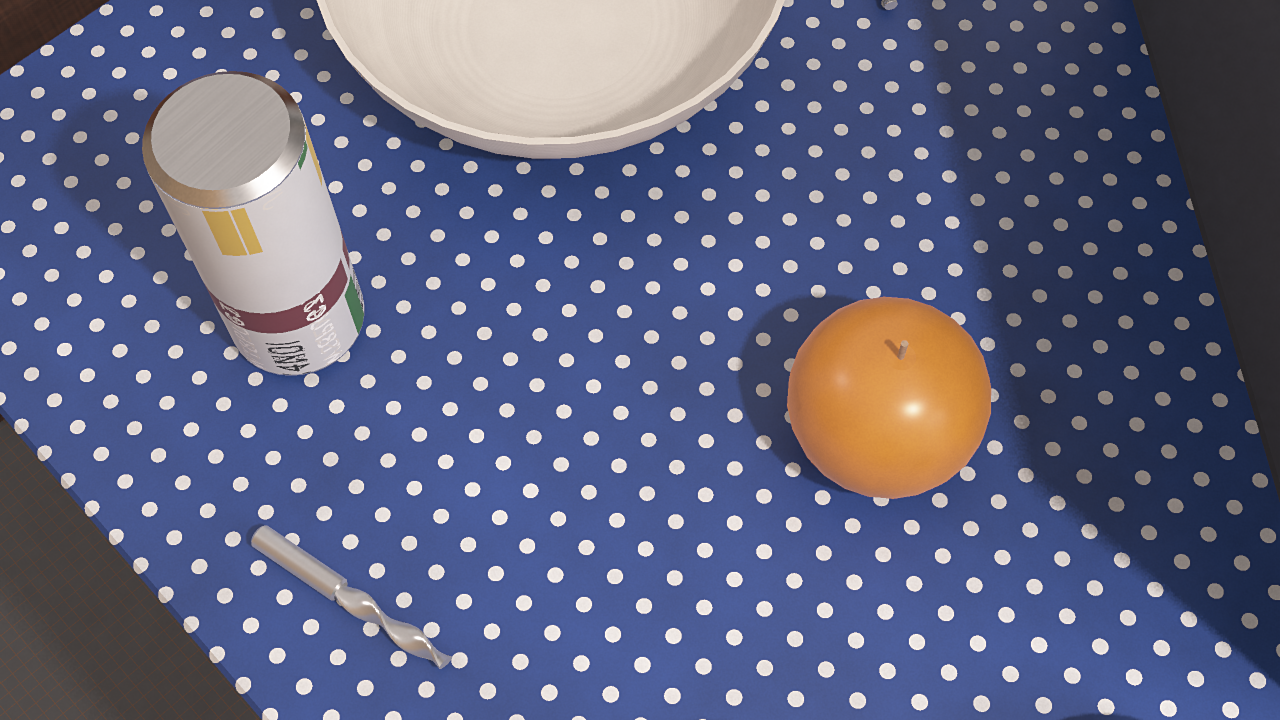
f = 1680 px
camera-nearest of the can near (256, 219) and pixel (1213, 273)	the can near (256, 219)
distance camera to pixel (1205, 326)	66 centimeters
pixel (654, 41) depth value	72 centimeters
